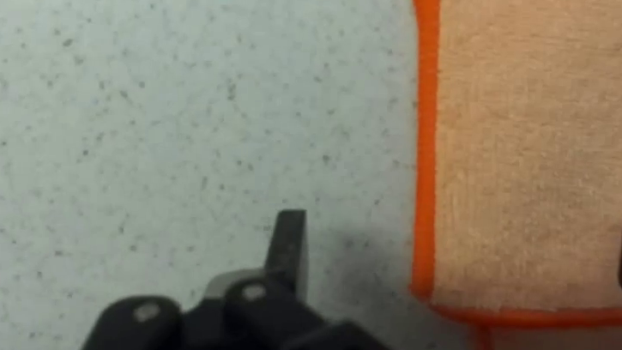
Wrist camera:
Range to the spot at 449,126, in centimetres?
17.8 centimetres
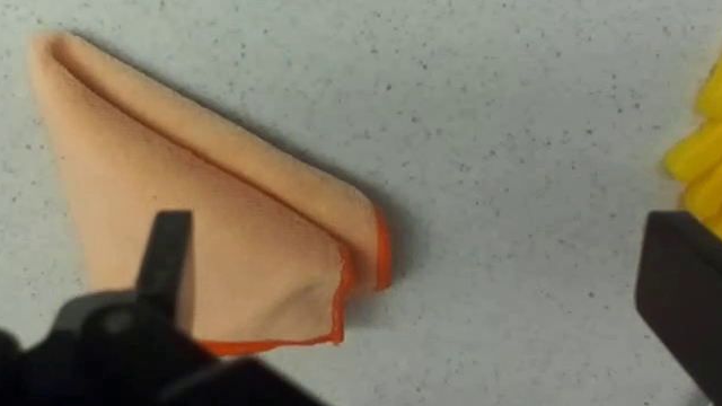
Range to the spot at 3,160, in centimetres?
36.2 centimetres
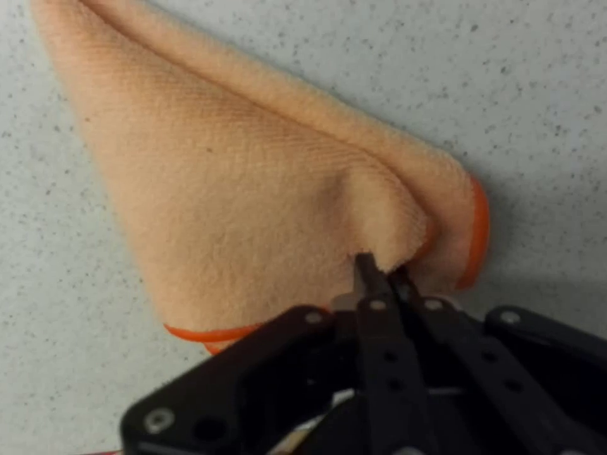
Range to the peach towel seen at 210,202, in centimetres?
17.1 centimetres
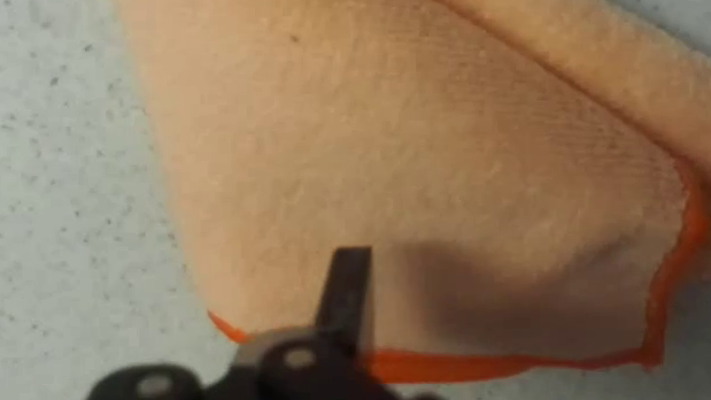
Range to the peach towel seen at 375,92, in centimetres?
16.9 centimetres
